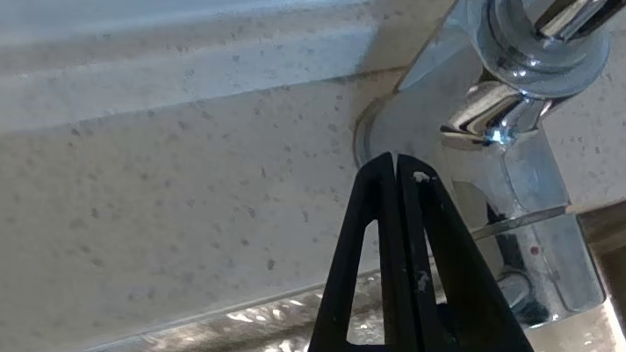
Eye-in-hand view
estimated depth of the spot at pixel [139, 134]:
26.6 cm
the spot at pixel [317, 190] camera depth:
26.9 cm
estimated depth of the spot at pixel [111, 339]:
24.2 cm
sensor-to-spot at pixel [101, 126] distance:
26.4 cm
camera range to the spot at pixel [228, 259]:
25.7 cm
camera depth of the spot at pixel [176, 197]:
26.2 cm
